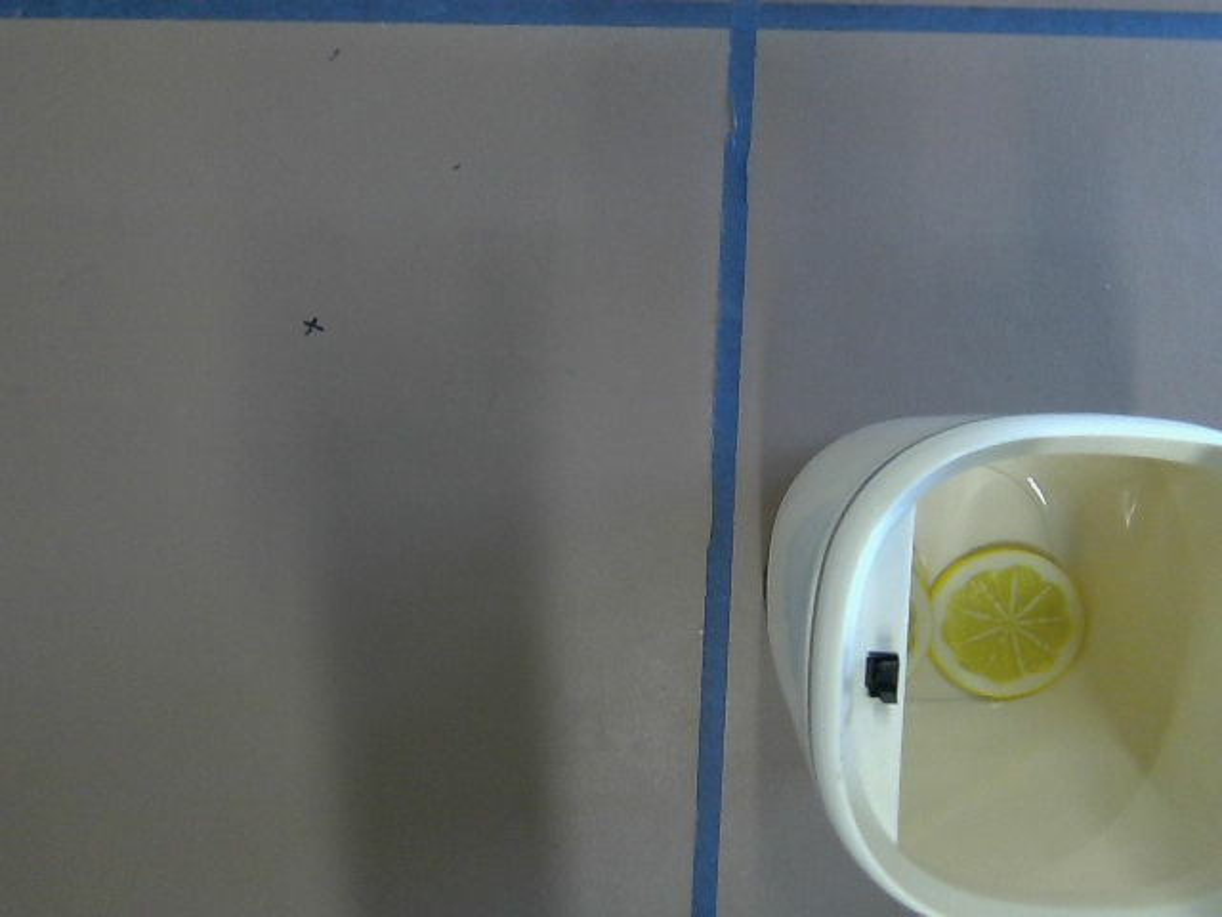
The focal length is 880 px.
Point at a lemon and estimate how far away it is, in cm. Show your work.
Location: (1007, 610)
Edges: (1007, 547), (1007, 698)
Size in pixels = 698 - 547 = 151 px
True size ≈ 6.0 cm
Depth = focal length · true size / size in pixels = 880 · 6.0 / 151 = 35.0 cm
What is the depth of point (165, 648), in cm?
36.7
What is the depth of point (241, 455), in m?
0.361
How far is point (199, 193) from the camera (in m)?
0.354
